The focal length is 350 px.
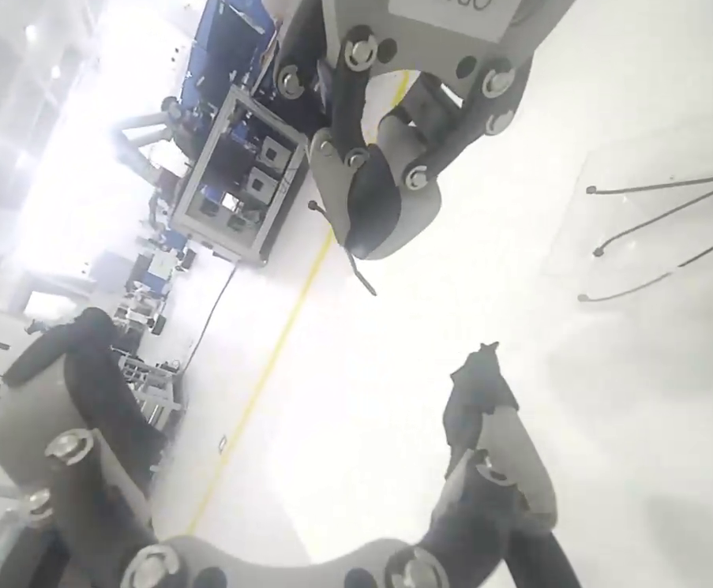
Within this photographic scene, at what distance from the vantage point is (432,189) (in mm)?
152

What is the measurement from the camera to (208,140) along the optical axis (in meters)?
3.111

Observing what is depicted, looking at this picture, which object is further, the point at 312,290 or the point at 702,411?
the point at 312,290

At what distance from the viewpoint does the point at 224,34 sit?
295.4cm

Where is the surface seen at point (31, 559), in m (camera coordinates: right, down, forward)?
(-0.067, 0.055, 0.055)

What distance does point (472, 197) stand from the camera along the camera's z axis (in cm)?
42.9

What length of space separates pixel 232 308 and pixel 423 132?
12.255 ft

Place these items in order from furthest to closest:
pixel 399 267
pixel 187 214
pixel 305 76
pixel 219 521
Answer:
pixel 187 214
pixel 219 521
pixel 399 267
pixel 305 76

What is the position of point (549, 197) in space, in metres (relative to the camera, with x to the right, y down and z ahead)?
(0.155, -0.077, 0.350)

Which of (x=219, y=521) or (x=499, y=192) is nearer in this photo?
(x=499, y=192)

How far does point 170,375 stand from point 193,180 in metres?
2.289

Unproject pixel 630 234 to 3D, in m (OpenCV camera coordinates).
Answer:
(0.175, -0.035, 0.283)

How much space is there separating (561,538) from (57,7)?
7752mm

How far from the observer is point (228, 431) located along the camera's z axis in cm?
234.4

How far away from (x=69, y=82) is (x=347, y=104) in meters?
7.443

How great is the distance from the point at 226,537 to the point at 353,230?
7.311 feet

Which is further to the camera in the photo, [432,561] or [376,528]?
[376,528]

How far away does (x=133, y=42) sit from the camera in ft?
16.562

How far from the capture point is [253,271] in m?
3.561

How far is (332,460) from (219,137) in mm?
3441

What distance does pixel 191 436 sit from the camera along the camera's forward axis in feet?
9.619

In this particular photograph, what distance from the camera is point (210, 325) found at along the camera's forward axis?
13.466 feet

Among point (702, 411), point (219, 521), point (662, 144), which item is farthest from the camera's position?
point (219, 521)
